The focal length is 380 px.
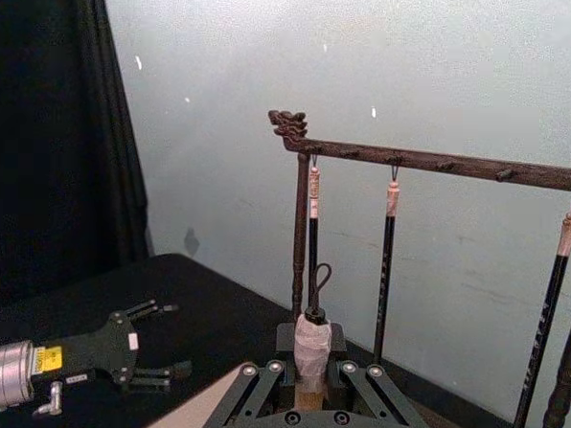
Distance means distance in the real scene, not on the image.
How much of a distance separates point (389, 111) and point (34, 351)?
472 millimetres

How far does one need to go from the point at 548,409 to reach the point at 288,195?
0.443 meters

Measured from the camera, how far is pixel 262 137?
639mm

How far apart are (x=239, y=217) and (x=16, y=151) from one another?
20.27 inches

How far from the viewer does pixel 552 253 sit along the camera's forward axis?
0.381 metres

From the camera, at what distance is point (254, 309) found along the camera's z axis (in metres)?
0.702

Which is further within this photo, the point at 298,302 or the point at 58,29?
the point at 58,29

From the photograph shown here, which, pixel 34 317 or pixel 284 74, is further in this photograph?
pixel 34 317

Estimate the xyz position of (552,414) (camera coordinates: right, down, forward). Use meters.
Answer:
(0.190, 0.143, 0.262)

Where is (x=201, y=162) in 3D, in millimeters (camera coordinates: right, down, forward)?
(-173, -107, 783)

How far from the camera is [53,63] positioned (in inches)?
33.11

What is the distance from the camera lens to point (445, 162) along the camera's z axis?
0.898ft

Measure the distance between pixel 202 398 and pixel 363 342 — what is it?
0.844 ft

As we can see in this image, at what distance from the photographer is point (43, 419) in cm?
47.2

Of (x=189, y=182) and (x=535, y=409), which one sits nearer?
(x=535, y=409)

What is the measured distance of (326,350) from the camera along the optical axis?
137 millimetres

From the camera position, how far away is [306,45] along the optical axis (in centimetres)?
52.8
